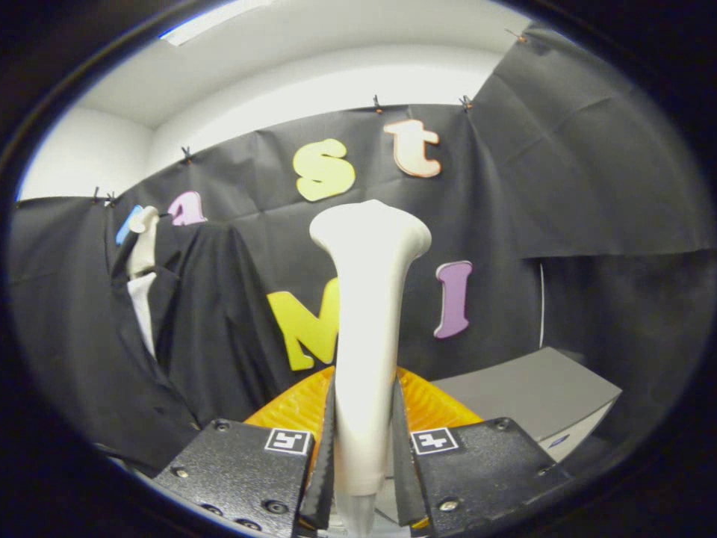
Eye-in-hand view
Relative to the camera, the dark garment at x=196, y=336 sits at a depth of 0.287m.
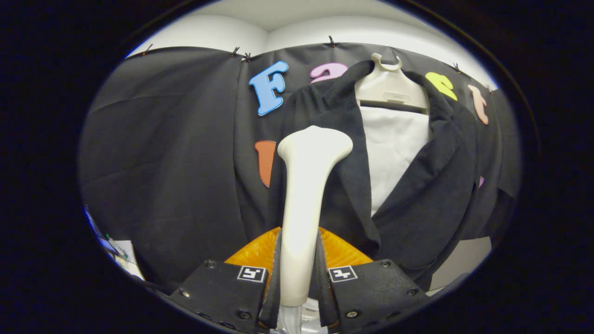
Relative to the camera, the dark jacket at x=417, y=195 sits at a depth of 0.162m.
